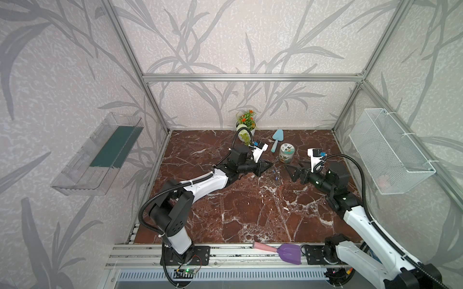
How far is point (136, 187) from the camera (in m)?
0.95
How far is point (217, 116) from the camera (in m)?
1.21
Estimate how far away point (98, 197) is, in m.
0.70
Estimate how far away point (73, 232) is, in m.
0.60
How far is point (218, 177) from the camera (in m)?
0.60
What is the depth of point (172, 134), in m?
1.23
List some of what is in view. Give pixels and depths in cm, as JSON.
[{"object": "teal toy trowel", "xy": [278, 135], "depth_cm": 119.4}]
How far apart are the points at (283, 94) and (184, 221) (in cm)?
88.9
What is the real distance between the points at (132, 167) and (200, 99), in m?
0.54
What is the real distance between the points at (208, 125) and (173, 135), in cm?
24.4
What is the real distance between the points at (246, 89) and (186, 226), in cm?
80.2
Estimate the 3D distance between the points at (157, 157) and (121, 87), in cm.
46.9
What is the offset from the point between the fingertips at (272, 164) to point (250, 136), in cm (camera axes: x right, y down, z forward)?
-10.3, -12.6, -6.7
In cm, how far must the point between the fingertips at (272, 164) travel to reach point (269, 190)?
19.7
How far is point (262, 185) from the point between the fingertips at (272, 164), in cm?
20.0
